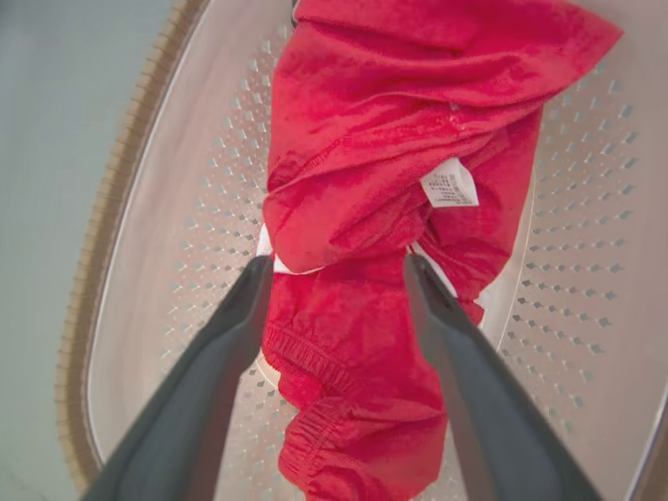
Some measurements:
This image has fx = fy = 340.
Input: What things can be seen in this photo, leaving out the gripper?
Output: Red fabric with a white tag, and a perforated basket
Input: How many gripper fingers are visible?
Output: Two fingers
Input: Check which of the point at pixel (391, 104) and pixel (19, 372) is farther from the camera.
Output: pixel (19, 372)
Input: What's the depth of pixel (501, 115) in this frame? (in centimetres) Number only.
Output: 14.7
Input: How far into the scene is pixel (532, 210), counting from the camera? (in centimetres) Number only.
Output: 20.7
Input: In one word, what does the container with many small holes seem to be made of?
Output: Plastic
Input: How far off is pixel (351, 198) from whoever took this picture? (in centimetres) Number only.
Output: 16.7
